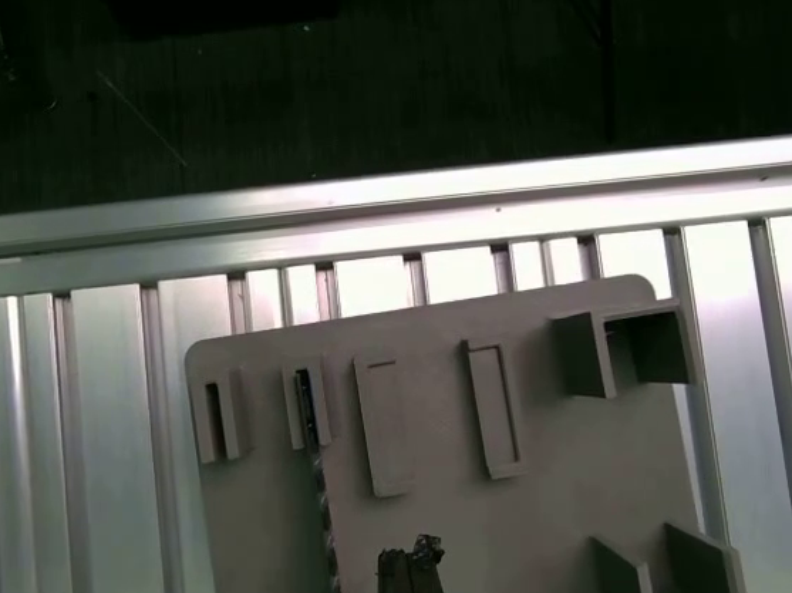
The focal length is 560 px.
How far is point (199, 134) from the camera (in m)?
1.046
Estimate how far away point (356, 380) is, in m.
0.241
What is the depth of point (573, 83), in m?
1.053
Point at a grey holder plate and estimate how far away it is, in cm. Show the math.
Pixel: (505, 425)
Endpoints: (211, 533), (685, 461)
Size in pixels = √((685 - 211)² + (533 - 461)²) = 479 px
Actual size ≈ 20.7 cm
Depth = focal length · actual size / size in pixels = 560 · 20.7 / 479 = 24.2 cm
